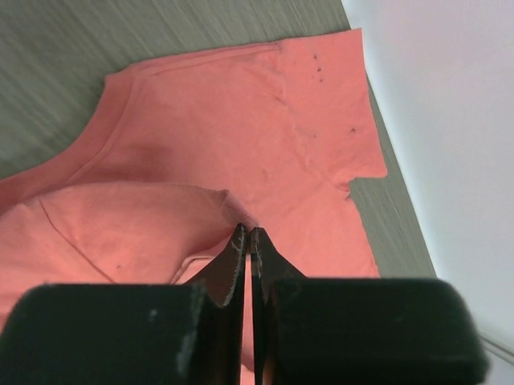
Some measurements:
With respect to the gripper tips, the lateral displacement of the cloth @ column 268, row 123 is seventeen millimetres right.
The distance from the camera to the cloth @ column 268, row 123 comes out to three hundred thirty-five millimetres.
